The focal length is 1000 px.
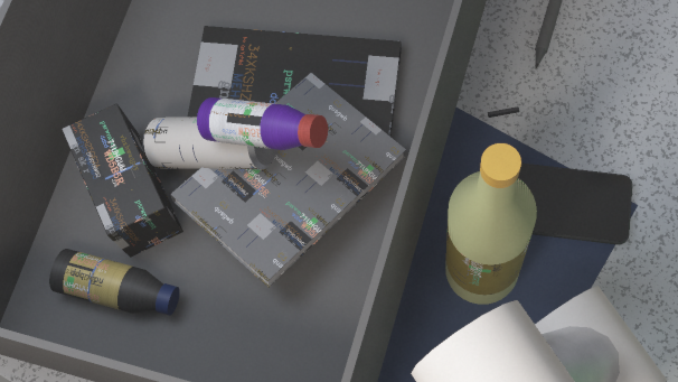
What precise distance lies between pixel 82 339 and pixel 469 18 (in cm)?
51.1

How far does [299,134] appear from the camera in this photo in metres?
0.91

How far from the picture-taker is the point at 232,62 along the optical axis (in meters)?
1.11

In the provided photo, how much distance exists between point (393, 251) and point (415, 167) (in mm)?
75

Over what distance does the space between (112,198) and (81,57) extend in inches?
6.98

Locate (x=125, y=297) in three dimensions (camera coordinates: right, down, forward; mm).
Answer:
(-212, 106, 1001)

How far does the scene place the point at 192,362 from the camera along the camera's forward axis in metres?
1.02

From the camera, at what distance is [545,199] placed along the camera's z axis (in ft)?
3.40

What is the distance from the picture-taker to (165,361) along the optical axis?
1019mm

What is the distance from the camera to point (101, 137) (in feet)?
3.35

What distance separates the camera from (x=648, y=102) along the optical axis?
107.1cm

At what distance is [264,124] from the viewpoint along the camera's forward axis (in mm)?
917

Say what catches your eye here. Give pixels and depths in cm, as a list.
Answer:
- bottle [111, 283]: 100.4 cm
- book [292, 186]: 101.4 cm
- box [122, 180]: 100.4 cm

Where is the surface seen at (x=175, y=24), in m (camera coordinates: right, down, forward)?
(-0.186, -0.189, 1.151)

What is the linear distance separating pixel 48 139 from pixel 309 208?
0.28 m
